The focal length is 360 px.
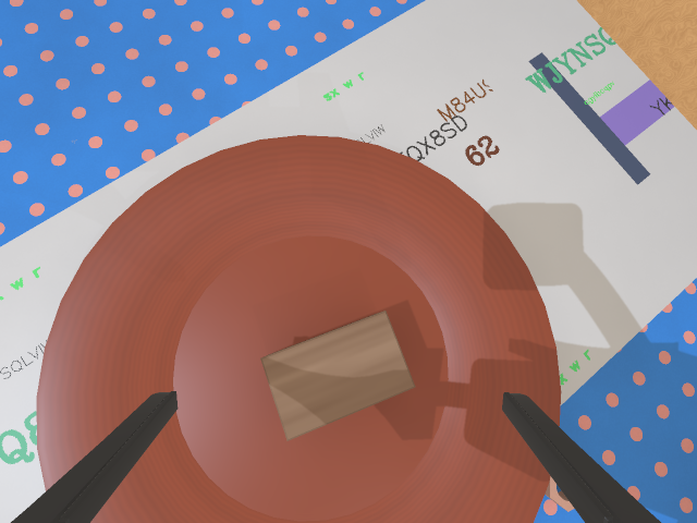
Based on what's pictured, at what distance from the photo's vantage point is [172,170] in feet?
0.558

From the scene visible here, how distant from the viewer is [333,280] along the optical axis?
6.39 inches

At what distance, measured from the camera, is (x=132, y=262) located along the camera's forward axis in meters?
0.148

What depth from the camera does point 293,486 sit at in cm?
14.5

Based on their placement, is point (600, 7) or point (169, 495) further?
point (600, 7)

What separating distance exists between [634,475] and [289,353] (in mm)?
165

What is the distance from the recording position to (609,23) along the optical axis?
1.466 ft

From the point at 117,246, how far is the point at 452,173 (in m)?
0.156

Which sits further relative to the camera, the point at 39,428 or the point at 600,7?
the point at 600,7

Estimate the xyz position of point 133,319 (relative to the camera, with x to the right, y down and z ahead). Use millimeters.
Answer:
(-87, 24, 146)

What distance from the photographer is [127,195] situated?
16.6 cm

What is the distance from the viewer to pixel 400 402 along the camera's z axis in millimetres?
155

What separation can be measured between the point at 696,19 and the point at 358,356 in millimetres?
523

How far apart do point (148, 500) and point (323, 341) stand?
8.9 centimetres

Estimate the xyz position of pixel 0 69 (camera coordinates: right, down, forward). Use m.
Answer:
(-0.167, -0.092, 0.173)

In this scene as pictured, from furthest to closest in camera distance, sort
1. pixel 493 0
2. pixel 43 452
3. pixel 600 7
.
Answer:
pixel 600 7 → pixel 493 0 → pixel 43 452

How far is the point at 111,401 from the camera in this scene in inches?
5.46
